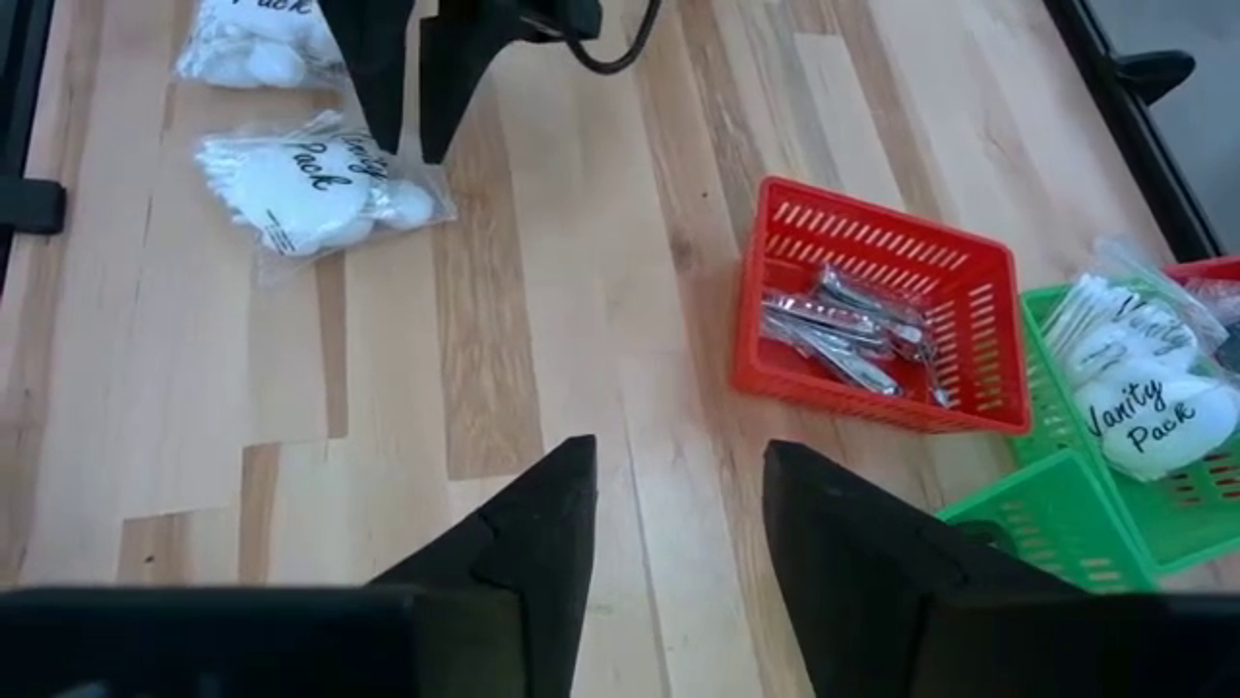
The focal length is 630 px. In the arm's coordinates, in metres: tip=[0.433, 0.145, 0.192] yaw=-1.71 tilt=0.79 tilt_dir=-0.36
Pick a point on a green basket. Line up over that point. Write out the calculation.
Green basket: pixel (1049, 503)
Where the gripper would land: (551, 564)
Offset right in the image ≈ 0.253 m
Offset up in the image ≈ 0.031 m
Image right, in the arm's axes = (cos(yaw), sin(yaw)) = (cos(-1.71), sin(-1.71)) = (-0.139, -0.990)
Image up, in the arm's axes = (-sin(yaw), cos(yaw)) = (0.990, -0.139)
Move = offset right × image right + offset up × image up = 0.253 × (-0.139, -0.990) + 0.031 × (0.990, -0.139) = (-0.004, -0.255) m
Goal = tip + move = (0.433, 0.145) + (-0.004, -0.255) = (0.429, -0.110) m
Length of the move = √((-0.004)² + (-0.255)²) = 0.255 m
Lined up to begin with (within 0.02 m)? 0.255 ≥ 0.02, so no
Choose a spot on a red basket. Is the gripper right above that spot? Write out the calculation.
Red basket: pixel (923, 260)
Where the gripper would land: (551, 564)
Offset right in the image ≈ 0.205 m
Offset up in the image ≈ 0.169 m
Image right, in the arm's axes = (cos(yaw), sin(yaw)) = (cos(-1.71), sin(-1.71)) = (-0.139, -0.990)
Image up, in the arm's axes = (-sin(yaw), cos(yaw)) = (0.990, -0.139)
Move = offset right × image right + offset up × image up = 0.205 × (-0.139, -0.990) + 0.169 × (0.990, -0.139) = (0.139, -0.226) m
Goal = tip + move = (0.433, 0.145) + (0.139, -0.226) = (0.572, -0.081) m
Length of the move = √(0.139² + (-0.226)²) = 0.265 m
Lined up (within 0.02 m)? 0.265 ≥ 0.02, so no
